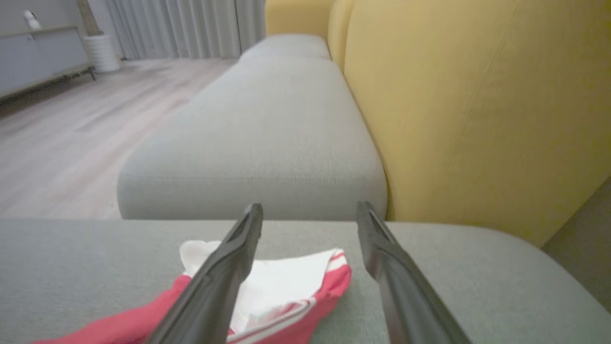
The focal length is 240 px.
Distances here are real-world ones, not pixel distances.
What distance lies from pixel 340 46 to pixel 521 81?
4.067ft

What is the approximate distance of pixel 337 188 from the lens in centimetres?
44.7

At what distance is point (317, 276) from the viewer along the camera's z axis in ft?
0.669

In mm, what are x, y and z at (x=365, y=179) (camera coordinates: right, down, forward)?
(117, -22, 459)

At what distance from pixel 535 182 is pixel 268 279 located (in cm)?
41.0

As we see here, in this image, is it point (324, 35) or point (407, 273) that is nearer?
point (407, 273)

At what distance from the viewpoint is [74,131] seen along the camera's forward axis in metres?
1.365

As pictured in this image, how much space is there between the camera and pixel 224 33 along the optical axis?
9.996ft

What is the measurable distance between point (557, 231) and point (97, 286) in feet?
2.360

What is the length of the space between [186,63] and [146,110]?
168.1 cm

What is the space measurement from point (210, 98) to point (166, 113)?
3.671 ft

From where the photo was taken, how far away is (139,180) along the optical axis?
44.9 cm

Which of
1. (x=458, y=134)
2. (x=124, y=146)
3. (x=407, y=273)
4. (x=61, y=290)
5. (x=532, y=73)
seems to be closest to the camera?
(x=407, y=273)

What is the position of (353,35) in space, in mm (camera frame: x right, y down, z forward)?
(210, -678, 1018)

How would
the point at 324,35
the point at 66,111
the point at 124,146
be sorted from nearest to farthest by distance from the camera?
1. the point at 124,146
2. the point at 66,111
3. the point at 324,35

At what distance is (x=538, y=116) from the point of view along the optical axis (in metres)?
0.281

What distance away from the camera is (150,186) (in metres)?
0.446

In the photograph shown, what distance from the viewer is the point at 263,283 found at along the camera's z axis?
8.02 inches

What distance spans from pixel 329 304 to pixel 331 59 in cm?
163.6

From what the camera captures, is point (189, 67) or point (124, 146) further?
point (189, 67)

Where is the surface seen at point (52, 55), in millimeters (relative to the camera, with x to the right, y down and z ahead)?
(-2144, -1148, 1857)

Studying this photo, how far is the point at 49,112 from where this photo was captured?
1.625m
